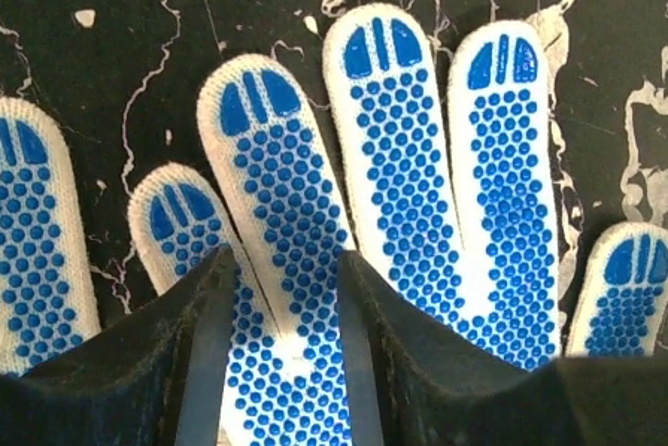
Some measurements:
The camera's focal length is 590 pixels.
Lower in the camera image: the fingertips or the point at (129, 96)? The fingertips are lower in the camera image.
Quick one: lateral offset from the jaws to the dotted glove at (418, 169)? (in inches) About 1.4in to the right, I think.
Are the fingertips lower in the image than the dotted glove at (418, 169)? Yes.
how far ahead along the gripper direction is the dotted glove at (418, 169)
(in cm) About 2.2cm along the axis.
